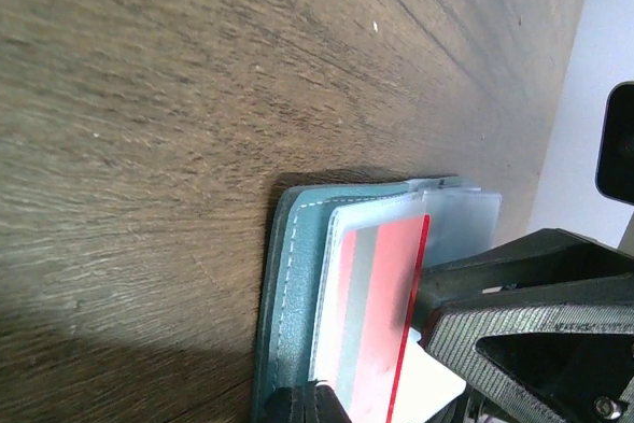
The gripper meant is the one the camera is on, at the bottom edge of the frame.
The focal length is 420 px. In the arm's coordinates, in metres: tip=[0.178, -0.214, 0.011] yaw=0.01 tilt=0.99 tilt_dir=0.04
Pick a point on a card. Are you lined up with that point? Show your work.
Card: at (383, 308)
Going straight down, the gripper lands at: (278, 399)
Error right in the picture ≈ 0.039 m
Error up in the picture ≈ 0.008 m
Picture right, in the arm's axes = (cos(yaw), sin(yaw)) = (cos(0.01), sin(0.01)) = (1.000, 0.010)
Picture up, in the arm's axes = (-sin(yaw), cos(yaw)) = (-0.010, 1.000)
Move = error right × picture right + error up × picture up = 0.039 × (1.000, 0.010) + 0.008 × (-0.010, 1.000) = (0.039, 0.008) m
New position = tip + move = (0.178, -0.214) + (0.039, 0.008) = (0.217, -0.206) m
Length of the move = √(0.039² + 0.008²) = 0.040 m
Lined up (within 0.02 m)? 0.040 ≥ 0.02, so no
